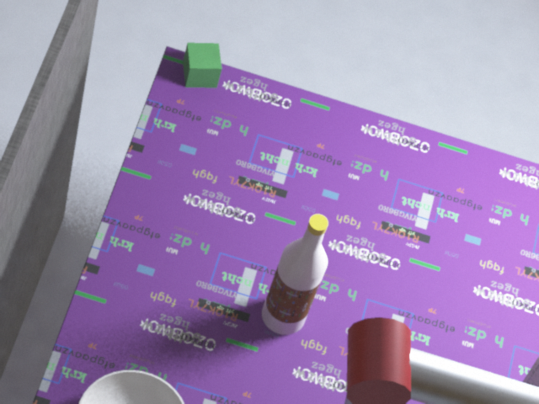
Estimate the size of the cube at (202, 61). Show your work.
True span ≈ 8.0 cm
Opposite edges: (202, 43), (202, 87)
Span in pixels = 87 - 43 = 44 px
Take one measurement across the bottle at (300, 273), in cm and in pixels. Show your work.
True span ≈ 7.4 cm
Opposite edges: (278, 265), (320, 282)
Span in pixels = √((320 - 278)² + (282 - 265)²) = 45 px
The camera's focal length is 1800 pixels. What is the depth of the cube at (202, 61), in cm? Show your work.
Depth = focal length · true span / span in pixels = 1800 · 8.0 / 44 = 327.3 cm
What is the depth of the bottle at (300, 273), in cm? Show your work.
Depth = focal length · true span / span in pixels = 1800 · 7.4 / 45 = 296.0 cm
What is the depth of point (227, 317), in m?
3.068
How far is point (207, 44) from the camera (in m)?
3.307
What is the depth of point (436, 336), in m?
3.123
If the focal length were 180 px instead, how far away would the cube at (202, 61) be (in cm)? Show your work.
Depth = focal length · true span / span in pixels = 180 · 8.0 / 44 = 32.7 cm
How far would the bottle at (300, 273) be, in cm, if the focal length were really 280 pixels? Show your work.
Depth = focal length · true span / span in pixels = 280 · 7.4 / 45 = 46.0 cm
